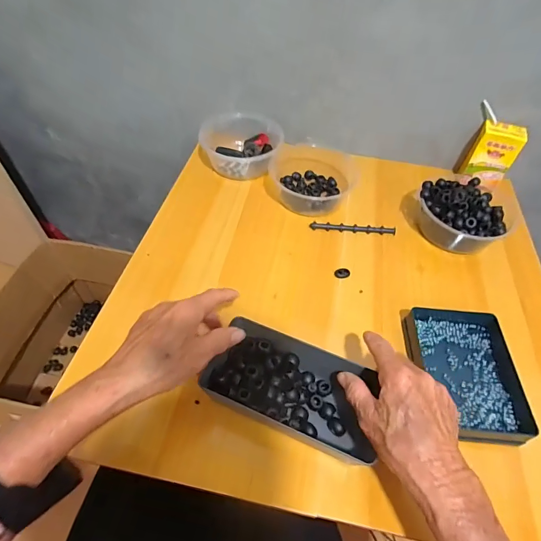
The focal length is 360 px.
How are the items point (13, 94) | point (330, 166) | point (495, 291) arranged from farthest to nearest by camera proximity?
point (13, 94) > point (330, 166) > point (495, 291)

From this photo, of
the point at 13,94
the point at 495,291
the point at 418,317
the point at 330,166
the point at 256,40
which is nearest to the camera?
the point at 418,317

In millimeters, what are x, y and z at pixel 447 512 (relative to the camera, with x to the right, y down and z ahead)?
(126, 172, 257)

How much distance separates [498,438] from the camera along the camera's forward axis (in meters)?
0.383

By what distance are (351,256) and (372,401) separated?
0.253 metres

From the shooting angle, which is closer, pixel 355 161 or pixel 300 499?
pixel 300 499

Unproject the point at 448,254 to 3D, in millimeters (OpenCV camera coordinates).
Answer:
(271, -25, 552)

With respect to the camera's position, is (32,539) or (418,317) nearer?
(418,317)

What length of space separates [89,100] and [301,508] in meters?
0.824

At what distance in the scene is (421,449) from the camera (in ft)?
0.923

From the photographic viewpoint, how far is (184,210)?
58.1cm

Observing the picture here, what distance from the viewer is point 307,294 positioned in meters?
0.495

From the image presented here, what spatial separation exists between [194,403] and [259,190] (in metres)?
0.368

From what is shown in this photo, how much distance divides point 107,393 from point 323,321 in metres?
0.276

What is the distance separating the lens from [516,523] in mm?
346

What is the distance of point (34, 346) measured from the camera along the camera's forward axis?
0.892 meters

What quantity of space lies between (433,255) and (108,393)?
18.79 inches

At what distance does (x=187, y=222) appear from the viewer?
565 millimetres

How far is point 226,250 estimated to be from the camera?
0.541m

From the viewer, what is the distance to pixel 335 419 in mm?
382

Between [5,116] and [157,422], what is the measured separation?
864mm

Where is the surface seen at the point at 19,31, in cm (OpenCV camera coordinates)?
(-47.3, -45.1, 68.3)
